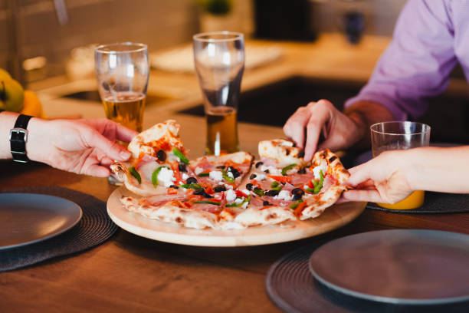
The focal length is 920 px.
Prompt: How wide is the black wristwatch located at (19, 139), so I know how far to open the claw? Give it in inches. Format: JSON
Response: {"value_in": 0.9}

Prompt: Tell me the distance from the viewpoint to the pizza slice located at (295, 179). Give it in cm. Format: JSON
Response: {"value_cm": 124.4}

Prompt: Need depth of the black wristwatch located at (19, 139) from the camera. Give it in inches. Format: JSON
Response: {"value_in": 49.9}

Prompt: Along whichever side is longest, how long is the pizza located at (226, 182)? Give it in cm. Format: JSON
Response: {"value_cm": 29.8}

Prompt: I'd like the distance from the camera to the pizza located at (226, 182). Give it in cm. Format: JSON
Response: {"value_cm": 124.5}

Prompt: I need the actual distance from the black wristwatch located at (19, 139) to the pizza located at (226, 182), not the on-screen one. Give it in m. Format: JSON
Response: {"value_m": 0.291}

